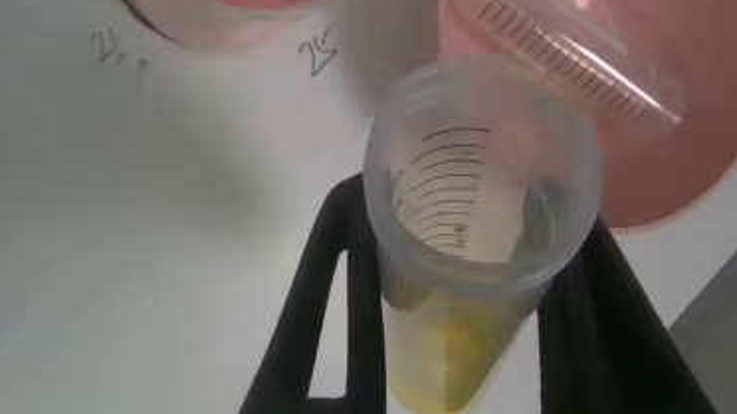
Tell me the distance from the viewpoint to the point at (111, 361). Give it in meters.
It's about 0.26 m away.
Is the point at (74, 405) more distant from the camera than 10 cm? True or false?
True.
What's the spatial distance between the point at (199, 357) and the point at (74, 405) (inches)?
Somewhere around 2 in.
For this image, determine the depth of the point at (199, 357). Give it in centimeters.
Approximately 27 cm.
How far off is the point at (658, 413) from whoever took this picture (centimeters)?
Looks like 8 cm.
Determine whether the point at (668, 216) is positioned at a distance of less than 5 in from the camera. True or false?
False.
